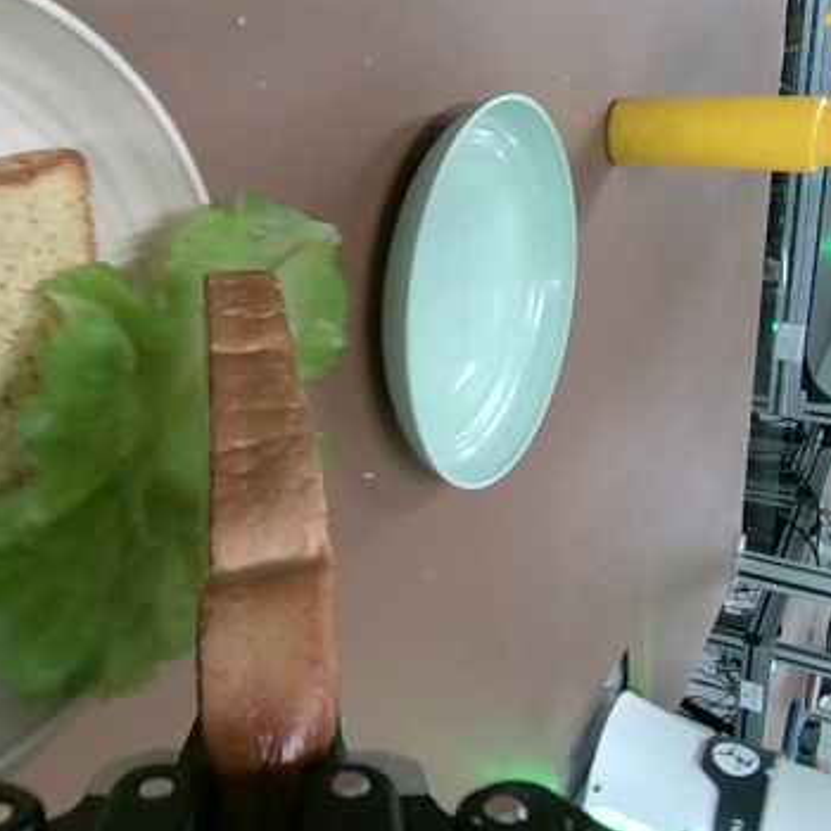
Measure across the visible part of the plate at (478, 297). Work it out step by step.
Physical span ≈ 19.5 cm
Edges: (455, 482), (503, 95)
Span in pixels = √((503 − 455)² + (482 − 95)²) = 390 px
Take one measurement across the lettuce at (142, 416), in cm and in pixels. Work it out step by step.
Physical span ≈ 15.5 cm
Edges: (9, 681), (253, 198)
Span in pixels = √((253 − 9)² + (681 − 198)²) = 541 px
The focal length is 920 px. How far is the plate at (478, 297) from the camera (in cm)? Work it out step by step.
Distance = focal length × physical span / span in pixels = 920 × 19.5 / 390 = 46.0 cm
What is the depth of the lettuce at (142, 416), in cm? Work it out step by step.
Distance = focal length × physical span / span in pixels = 920 × 15.5 / 541 = 26.4 cm
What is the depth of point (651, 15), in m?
0.701
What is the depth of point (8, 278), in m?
0.231
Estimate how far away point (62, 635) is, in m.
0.241
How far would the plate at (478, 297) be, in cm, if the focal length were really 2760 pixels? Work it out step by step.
Distance = focal length × physical span / span in pixels = 2760 × 19.5 / 390 = 138.0 cm
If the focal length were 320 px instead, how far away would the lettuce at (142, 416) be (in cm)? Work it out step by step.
Distance = focal length × physical span / span in pixels = 320 × 15.5 / 541 = 9.2 cm
